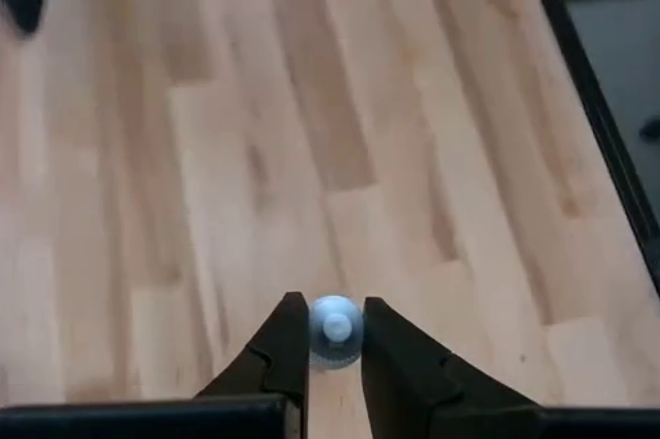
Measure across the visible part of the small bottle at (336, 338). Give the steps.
Physical size: about 1.7 cm
Edge pixels: (336, 296), (336, 368)
Apparent size = 368 - 296 = 72 px
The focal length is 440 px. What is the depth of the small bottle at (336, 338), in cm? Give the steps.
Depth = focal length * physical size / apparent size = 440 * 1.7 / 72 = 10.4 cm
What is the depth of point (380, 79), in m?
0.33
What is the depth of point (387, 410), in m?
0.08
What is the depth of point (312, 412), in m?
0.27
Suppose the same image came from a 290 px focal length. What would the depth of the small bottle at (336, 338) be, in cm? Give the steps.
Depth = focal length * physical size / apparent size = 290 * 1.7 / 72 = 6.8 cm
